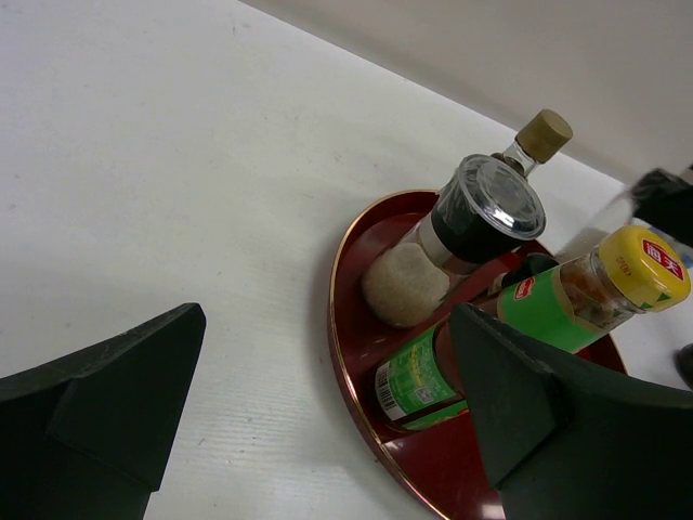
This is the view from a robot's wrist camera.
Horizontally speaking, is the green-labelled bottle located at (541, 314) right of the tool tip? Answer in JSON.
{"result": true}
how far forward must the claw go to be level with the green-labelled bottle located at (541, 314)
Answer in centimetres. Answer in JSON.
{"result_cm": 1.5}
